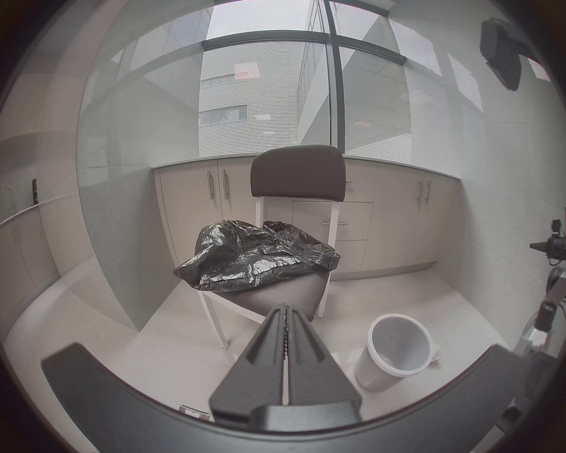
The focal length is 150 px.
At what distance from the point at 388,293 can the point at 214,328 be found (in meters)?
1.006

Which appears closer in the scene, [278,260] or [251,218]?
[278,260]

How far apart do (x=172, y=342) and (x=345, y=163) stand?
1.201 meters

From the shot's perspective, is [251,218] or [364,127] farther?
[364,127]

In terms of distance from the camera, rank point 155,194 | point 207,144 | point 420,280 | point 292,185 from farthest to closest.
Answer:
point 207,144
point 420,280
point 155,194
point 292,185

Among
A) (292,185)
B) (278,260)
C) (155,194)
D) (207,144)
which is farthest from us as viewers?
(207,144)

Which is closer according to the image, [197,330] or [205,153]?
[197,330]

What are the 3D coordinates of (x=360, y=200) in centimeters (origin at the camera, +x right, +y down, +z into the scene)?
(41.2, -14.8, 75.6)

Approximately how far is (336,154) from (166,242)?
1034mm

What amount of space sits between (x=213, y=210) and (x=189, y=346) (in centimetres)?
67.6

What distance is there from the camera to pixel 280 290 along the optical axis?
12.42 inches

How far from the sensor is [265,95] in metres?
0.973

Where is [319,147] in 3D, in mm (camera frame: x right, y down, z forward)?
(130, -286, 495)

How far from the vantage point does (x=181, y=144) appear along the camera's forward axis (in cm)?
87.9

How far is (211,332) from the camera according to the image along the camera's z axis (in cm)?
60.9

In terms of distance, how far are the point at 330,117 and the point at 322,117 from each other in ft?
0.197

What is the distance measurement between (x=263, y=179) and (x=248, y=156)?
0.179 metres

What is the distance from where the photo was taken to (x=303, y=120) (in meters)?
1.016

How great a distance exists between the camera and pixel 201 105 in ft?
3.247

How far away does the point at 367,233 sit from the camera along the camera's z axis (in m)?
0.822

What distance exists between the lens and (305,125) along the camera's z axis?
1.029m

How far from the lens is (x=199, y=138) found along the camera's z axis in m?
1.088

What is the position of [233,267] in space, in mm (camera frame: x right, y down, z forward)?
(-118, 95, 348)
